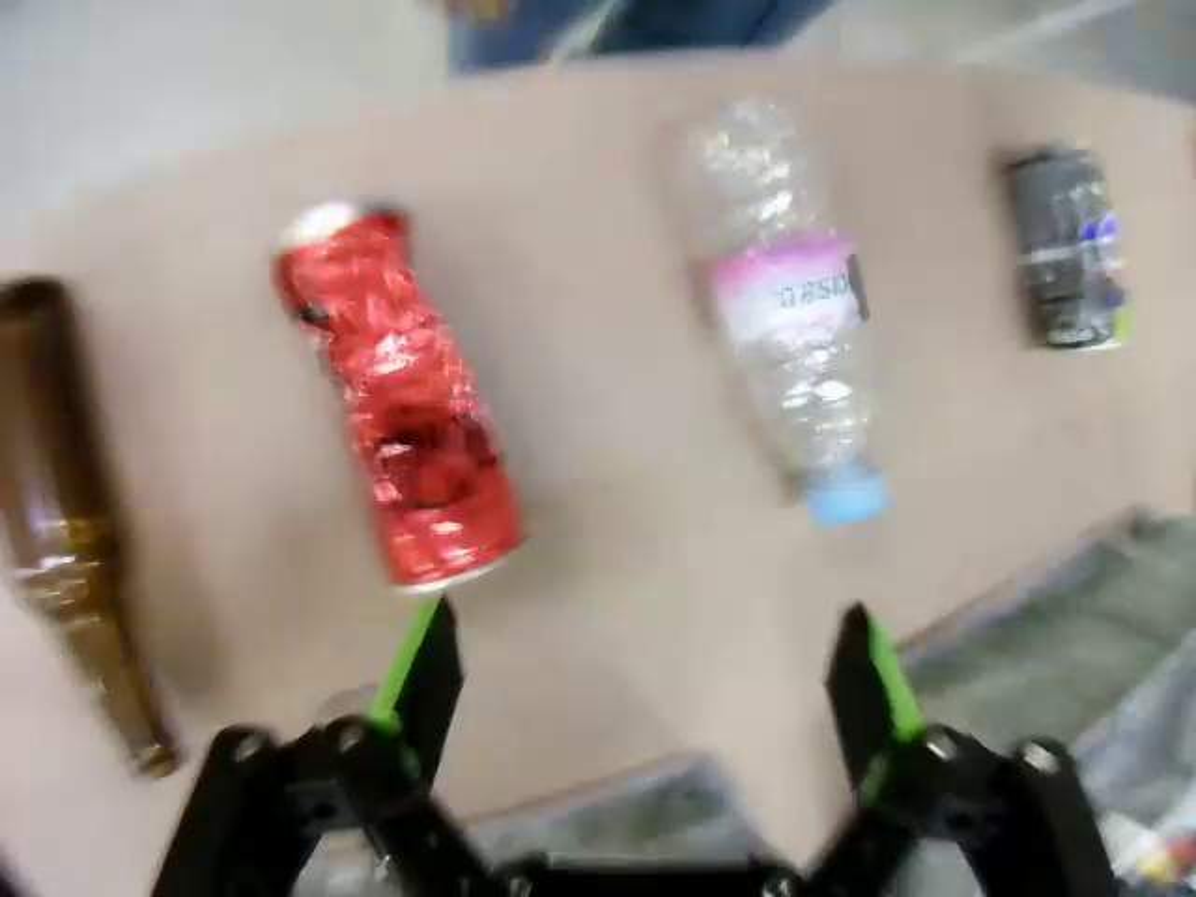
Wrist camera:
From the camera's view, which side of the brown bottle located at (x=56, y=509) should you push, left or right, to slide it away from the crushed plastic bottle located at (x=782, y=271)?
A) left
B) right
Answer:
B
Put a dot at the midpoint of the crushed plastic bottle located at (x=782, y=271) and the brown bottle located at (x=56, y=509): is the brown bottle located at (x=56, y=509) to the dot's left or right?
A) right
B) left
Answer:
B
